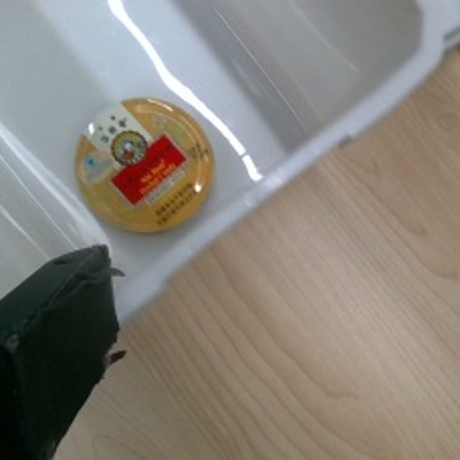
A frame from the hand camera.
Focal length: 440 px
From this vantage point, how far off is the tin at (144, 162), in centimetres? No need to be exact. 22
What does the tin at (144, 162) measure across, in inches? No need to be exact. 3
